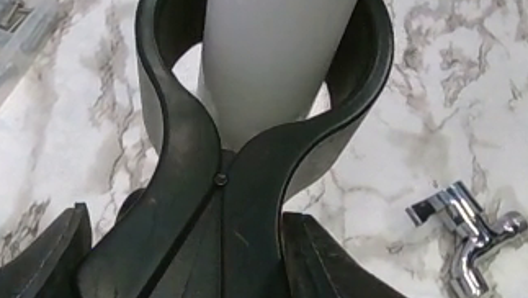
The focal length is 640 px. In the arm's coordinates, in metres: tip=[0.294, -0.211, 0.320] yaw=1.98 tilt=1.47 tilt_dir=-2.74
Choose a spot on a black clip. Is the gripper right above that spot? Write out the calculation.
Black clip: at (221, 225)
Going straight down, the gripper lands at: (197, 231)
Error right in the image ≈ 0.005 m
Error up in the image ≈ -0.010 m
Image right, in the arm's axes = (cos(yaw), sin(yaw)) = (cos(1.98), sin(1.98)) = (-0.398, 0.917)
Image up, in the arm's axes = (-sin(yaw), cos(yaw)) = (-0.917, -0.398)
Move = error right × image right + error up × image up = 0.005 × (-0.398, 0.917) + (-0.010) × (-0.917, -0.398) = (0.007, 0.009) m
Goal = tip + move = (0.294, -0.211) + (0.007, 0.009) = (0.301, -0.202) m
Length of the move = √(0.007² + 0.009²) = 0.011 m
Lined up (within 0.02 m)? 0.011 < 0.02, so yes
